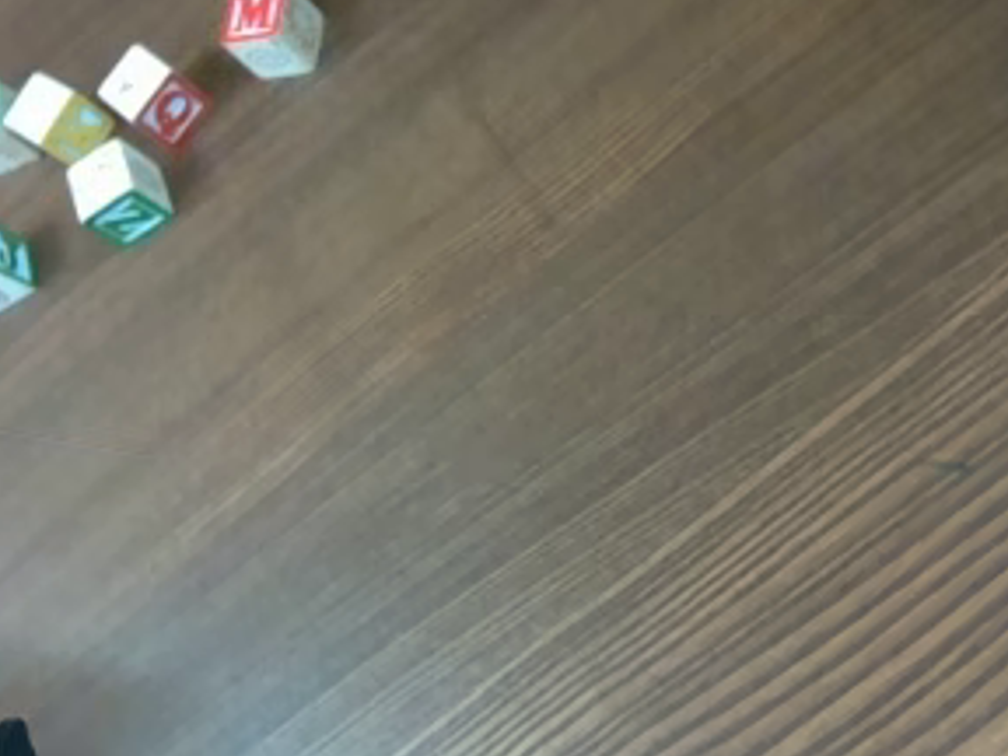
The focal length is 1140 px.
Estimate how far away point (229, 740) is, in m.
0.43
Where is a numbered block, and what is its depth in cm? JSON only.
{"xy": [274, 22], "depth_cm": 48.5}
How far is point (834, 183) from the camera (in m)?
0.41
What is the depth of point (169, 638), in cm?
44.7
